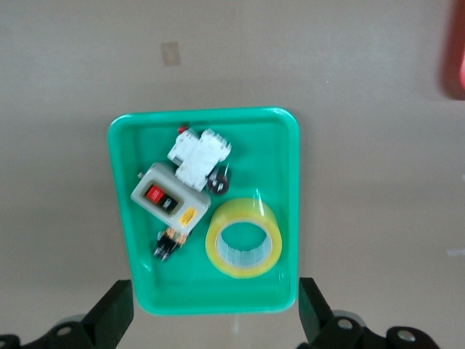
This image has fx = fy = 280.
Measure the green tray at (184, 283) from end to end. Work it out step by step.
Physical size ≈ 26.1 cm
Endpoints: (121, 215), (298, 208)
Size in pixels = √((298 - 121)² + (215 - 208)²) = 177 px
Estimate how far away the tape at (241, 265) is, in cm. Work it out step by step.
Physical size ≈ 11.9 cm
Endpoints: (243, 198), (243, 278)
Size in pixels = 278 - 198 = 80 px
Distance from the camera = focal length · physical size / size in pixels = 280 · 11.9 / 80 = 41.6 cm
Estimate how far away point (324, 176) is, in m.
0.423
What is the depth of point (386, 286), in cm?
48.0
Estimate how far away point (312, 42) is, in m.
0.369
